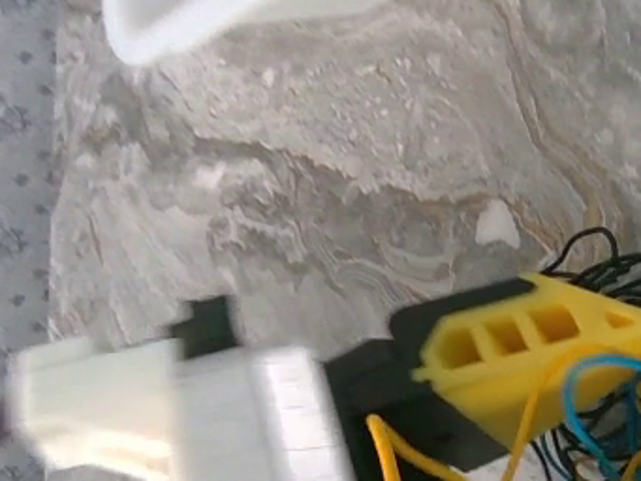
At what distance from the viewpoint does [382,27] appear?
0.327 meters

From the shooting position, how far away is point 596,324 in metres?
0.174

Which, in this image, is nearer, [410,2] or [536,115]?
[536,115]

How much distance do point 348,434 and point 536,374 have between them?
47 mm

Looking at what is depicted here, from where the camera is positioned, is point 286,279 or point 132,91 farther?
point 132,91

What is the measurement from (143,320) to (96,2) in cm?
26.4

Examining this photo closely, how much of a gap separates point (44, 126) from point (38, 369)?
65.1 centimetres

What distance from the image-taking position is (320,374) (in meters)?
0.119

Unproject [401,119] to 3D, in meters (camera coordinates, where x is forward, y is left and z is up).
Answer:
(0.315, -0.035, 0.052)

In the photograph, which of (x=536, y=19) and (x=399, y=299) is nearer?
(x=536, y=19)

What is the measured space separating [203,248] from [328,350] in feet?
0.442

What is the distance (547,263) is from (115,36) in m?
0.185

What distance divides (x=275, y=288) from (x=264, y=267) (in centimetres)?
1.5

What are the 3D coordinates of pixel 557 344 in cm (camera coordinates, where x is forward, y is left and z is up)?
(17.1, -5.7, -2.5)

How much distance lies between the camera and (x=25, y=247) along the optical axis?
72.6 cm

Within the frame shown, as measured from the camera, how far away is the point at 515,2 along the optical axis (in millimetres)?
266

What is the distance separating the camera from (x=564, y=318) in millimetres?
181

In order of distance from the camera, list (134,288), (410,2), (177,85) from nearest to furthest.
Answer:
(410,2) → (177,85) → (134,288)

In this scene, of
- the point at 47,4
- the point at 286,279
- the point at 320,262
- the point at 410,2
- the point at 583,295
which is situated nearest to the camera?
the point at 583,295

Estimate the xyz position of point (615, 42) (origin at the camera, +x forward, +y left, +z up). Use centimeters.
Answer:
(23.3, -9.6, 6.5)

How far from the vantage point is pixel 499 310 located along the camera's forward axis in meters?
0.181

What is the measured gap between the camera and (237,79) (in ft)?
1.398

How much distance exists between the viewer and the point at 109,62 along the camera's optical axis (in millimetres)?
584
